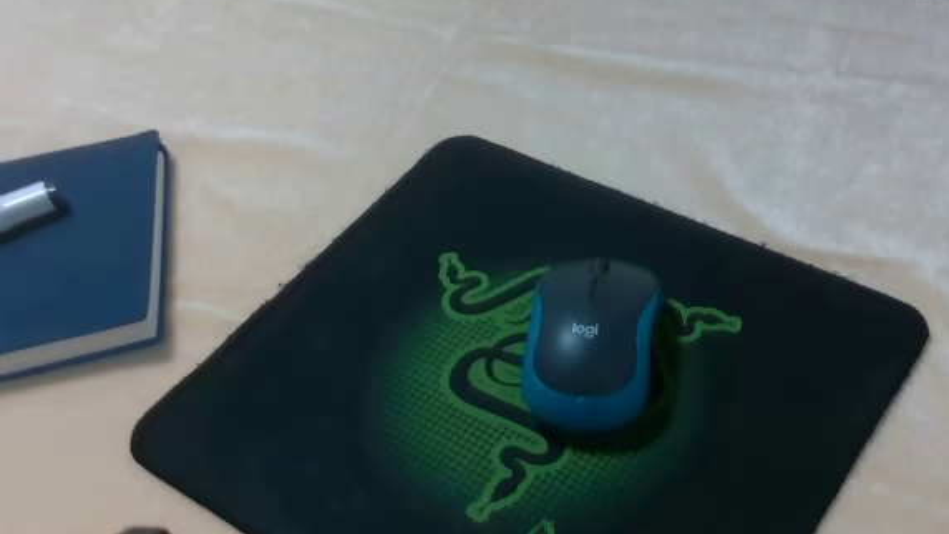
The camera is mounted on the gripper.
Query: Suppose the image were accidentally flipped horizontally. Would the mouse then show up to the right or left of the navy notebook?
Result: left
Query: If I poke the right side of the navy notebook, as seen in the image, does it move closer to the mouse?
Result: no
